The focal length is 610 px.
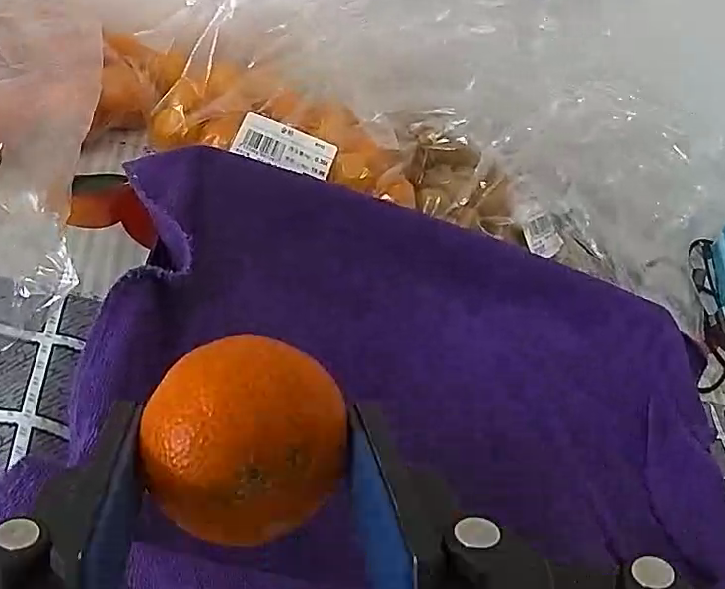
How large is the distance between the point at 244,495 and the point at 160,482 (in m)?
0.01

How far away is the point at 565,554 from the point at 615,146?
0.28 metres

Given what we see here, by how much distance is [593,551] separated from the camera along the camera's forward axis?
0.27 metres

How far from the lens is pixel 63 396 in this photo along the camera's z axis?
0.694 ft

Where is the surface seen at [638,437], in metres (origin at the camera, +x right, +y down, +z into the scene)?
(0.172, 0.087, 0.338)

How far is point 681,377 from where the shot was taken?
0.35m

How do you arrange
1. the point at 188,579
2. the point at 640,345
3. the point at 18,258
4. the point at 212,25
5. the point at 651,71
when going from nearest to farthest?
the point at 188,579, the point at 18,258, the point at 212,25, the point at 640,345, the point at 651,71

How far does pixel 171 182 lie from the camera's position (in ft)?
0.87

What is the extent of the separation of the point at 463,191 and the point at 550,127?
9.0 cm

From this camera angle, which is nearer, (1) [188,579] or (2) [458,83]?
(1) [188,579]

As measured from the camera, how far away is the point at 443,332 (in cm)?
32.4

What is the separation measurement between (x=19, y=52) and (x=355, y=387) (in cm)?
23.2

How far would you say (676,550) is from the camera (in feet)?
0.95

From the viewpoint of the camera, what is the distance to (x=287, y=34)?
33.5cm

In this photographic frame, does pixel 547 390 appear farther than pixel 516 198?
No

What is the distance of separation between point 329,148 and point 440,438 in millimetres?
170

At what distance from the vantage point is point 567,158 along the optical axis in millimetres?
406

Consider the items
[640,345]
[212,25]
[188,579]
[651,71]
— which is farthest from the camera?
[651,71]

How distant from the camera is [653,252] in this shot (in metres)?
0.46

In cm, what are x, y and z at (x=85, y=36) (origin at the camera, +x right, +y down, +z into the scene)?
(-14.7, -14.2, 28.4)

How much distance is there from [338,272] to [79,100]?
0.518 ft

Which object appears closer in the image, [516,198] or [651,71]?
[516,198]

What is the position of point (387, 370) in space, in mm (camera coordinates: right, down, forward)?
(12, 36, 292)
